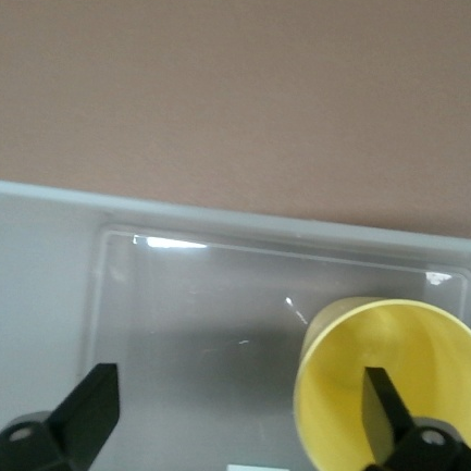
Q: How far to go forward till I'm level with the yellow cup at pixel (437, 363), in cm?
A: 3.6 cm
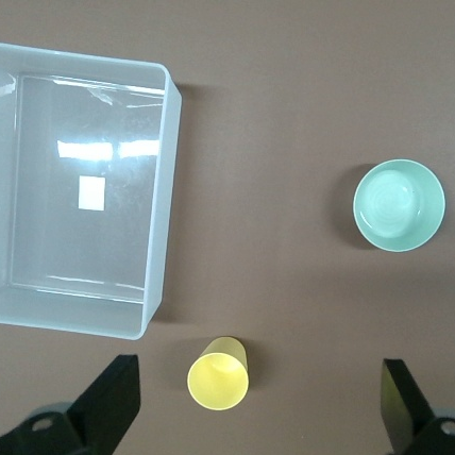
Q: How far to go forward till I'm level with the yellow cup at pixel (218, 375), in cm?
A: 39.6 cm
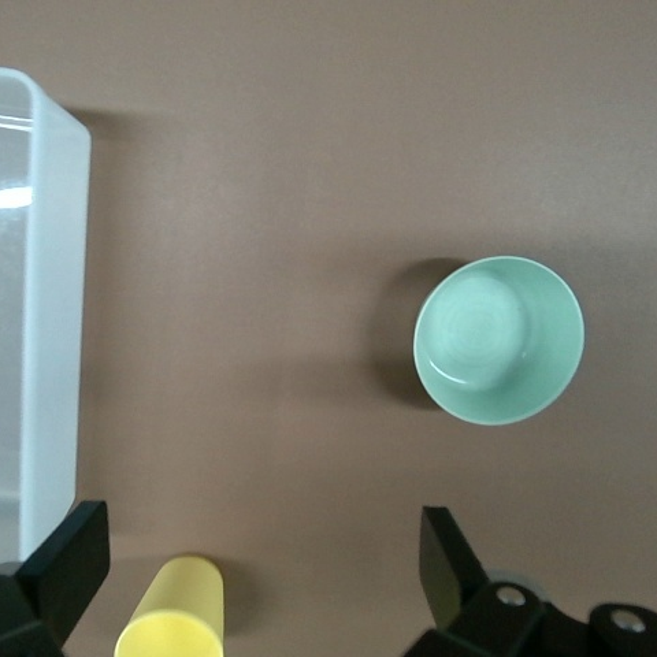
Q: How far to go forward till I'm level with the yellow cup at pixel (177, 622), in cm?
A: 21.9 cm
